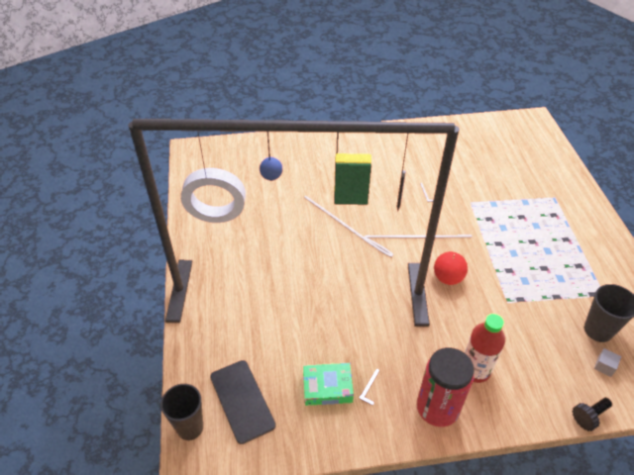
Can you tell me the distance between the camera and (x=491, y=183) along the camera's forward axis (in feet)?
4.857

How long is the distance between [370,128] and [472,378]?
0.431 m

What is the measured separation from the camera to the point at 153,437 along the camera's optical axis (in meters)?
1.868

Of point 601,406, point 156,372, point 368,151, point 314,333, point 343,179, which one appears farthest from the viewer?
point 156,372

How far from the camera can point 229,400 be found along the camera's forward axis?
107.9 cm

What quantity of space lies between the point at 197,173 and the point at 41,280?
1.545 metres

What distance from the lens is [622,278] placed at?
1281 millimetres

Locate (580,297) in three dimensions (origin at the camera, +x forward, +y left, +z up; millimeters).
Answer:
(1246, -550, -125)

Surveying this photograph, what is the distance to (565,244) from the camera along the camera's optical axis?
52.94 inches

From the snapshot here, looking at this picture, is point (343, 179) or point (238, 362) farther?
point (238, 362)

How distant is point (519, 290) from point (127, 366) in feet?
4.486

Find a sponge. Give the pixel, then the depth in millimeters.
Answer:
(352, 178), 970 millimeters

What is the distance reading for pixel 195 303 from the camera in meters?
1.233

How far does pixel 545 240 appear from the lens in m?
1.352

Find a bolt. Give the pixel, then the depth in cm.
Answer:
[590,414], 102.2 cm

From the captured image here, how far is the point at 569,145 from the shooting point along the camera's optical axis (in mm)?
1580

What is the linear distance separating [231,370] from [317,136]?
731 millimetres

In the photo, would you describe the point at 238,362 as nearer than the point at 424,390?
No

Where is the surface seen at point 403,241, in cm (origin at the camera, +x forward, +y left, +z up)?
(134.9, -19.6, -1.0)
